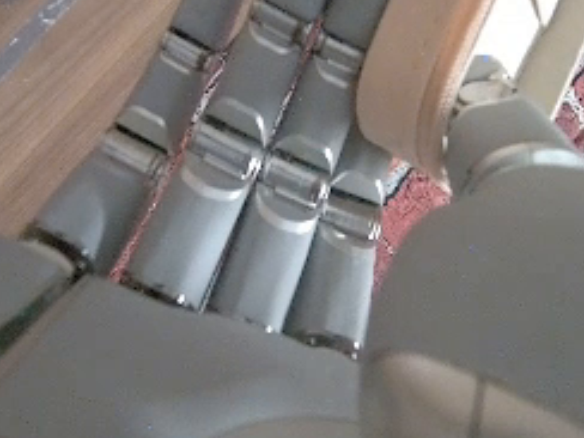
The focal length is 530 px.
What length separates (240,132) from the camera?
4.41 inches

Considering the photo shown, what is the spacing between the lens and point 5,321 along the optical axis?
0.219 feet

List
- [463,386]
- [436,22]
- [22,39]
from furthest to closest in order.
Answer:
[22,39]
[436,22]
[463,386]

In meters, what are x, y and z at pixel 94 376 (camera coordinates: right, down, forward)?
(-0.023, 0.017, 0.063)

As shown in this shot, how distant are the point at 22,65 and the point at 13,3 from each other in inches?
1.69

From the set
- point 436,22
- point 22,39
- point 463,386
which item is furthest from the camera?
point 22,39

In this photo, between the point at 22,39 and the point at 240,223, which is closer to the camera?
the point at 240,223

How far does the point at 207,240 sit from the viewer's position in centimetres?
10.7

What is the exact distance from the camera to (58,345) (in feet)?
0.214

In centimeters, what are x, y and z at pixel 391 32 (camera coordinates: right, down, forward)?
(2.0, -3.4, 10.5)

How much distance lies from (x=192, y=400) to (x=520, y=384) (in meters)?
0.036

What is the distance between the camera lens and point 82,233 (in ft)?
0.324

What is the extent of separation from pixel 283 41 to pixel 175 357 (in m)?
0.072

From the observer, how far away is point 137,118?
11.5 centimetres

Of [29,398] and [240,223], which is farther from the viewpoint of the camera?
[240,223]

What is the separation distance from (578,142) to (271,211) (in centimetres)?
55.4

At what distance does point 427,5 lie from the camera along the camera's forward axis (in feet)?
0.331

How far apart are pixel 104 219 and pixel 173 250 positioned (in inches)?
0.57

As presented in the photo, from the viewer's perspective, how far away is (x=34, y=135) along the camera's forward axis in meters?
0.337

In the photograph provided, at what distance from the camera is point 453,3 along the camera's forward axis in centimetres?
9.8

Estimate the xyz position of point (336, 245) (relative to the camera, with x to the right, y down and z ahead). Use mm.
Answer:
(10, 5, 117)

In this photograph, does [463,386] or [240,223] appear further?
[240,223]

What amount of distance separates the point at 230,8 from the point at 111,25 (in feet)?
0.755
